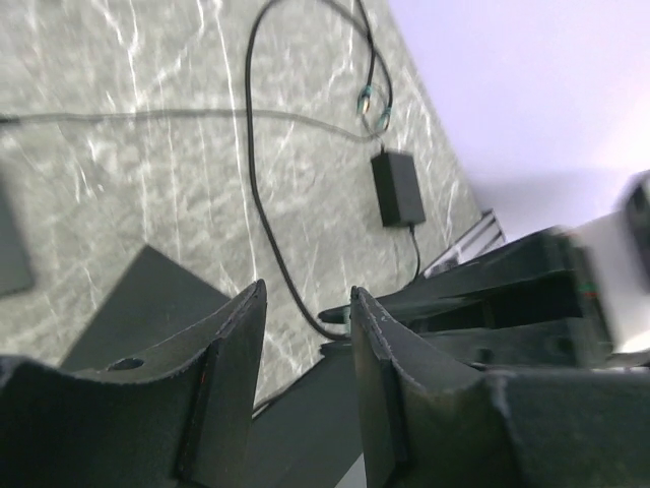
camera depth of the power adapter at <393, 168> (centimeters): 55.0
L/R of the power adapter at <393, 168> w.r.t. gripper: right
